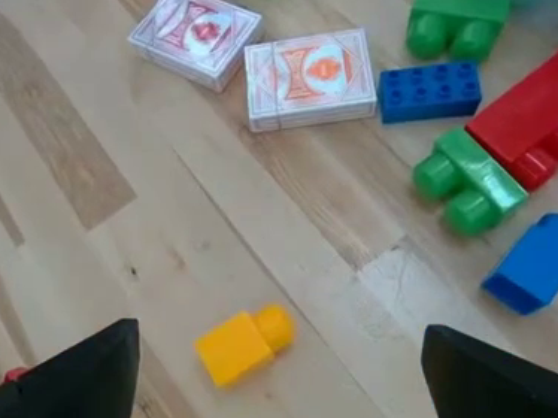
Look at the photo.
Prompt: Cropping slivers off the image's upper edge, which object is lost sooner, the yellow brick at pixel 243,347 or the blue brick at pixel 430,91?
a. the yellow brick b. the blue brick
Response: b. the blue brick

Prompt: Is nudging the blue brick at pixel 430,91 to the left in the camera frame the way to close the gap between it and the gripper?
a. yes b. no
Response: a. yes

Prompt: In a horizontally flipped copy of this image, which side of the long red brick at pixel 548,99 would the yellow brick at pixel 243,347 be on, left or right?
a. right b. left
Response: a. right

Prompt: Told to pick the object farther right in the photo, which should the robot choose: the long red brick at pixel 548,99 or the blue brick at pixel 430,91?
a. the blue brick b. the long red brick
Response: b. the long red brick

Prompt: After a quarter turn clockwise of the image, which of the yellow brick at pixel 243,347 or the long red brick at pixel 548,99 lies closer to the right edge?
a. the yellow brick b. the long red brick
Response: b. the long red brick

